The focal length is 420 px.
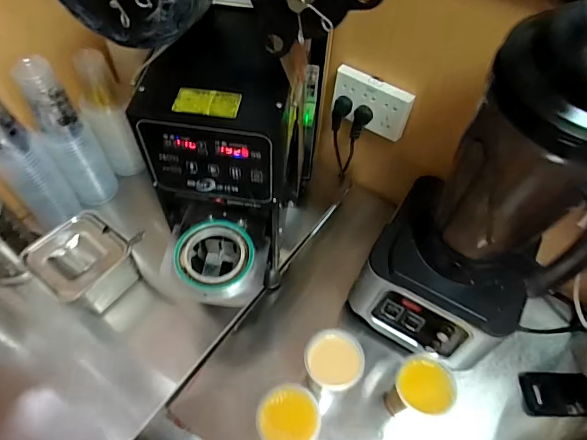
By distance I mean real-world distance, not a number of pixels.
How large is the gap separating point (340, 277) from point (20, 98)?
812mm

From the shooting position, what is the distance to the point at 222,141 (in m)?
0.499

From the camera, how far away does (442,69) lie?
0.681m

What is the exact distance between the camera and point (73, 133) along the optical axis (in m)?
0.746

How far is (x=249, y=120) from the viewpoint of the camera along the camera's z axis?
512 mm

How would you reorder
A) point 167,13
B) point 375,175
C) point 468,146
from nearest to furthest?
point 167,13, point 468,146, point 375,175

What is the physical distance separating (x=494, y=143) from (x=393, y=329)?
1.264 feet

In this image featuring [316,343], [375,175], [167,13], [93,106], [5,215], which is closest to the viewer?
[167,13]

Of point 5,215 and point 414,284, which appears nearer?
point 414,284

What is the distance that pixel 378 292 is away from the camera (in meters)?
0.667

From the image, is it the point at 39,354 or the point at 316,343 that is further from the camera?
the point at 39,354

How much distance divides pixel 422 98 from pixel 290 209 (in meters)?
0.360

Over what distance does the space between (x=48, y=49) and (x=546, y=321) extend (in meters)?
1.037

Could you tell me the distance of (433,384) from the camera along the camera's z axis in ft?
1.984

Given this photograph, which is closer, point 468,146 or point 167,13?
point 167,13

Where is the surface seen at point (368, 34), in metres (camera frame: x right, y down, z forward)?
(0.128, -0.317, 0.729)

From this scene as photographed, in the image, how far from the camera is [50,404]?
81.1cm

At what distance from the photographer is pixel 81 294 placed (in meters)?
0.662

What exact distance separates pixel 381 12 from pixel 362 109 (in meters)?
0.157

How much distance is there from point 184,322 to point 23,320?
0.342 m

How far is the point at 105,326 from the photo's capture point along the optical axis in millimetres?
814

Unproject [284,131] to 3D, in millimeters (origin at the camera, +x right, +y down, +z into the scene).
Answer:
(-13, -122, 584)

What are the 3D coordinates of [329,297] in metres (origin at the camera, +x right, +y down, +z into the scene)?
(0.097, 0.213, 1.149)
